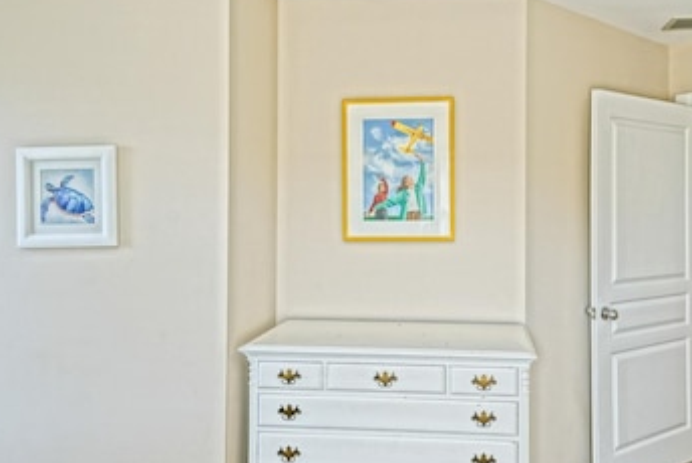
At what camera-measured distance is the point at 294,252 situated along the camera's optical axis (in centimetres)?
256

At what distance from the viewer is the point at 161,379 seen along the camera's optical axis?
7.23 ft

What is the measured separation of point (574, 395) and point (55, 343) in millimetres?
2308

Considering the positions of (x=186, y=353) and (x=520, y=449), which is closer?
(x=520, y=449)

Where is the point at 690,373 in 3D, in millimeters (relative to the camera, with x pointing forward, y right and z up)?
(2633, 1974, -813)

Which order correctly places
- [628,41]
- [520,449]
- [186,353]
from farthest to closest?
[628,41] > [186,353] > [520,449]

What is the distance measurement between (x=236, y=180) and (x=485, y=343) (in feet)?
3.98

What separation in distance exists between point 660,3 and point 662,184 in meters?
0.94

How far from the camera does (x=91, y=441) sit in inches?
89.1

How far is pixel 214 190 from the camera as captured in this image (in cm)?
215

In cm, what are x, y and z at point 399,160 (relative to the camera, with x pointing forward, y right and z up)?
(242, 28, 34)

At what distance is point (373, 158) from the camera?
8.03 ft

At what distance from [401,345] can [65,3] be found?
1917mm

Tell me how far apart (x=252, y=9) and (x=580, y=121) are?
1.66 meters

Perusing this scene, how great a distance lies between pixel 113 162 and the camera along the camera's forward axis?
2.19m

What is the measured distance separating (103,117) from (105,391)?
1079mm

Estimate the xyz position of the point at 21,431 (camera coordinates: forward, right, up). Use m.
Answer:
(2.32, -1.23, -0.78)

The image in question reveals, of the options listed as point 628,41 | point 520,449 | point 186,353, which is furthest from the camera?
point 628,41

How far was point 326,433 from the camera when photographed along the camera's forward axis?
6.66 feet

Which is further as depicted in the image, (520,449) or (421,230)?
(421,230)

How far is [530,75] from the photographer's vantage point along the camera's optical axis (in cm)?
229

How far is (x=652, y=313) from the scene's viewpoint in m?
2.51

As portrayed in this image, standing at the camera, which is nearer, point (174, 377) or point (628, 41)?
point (174, 377)
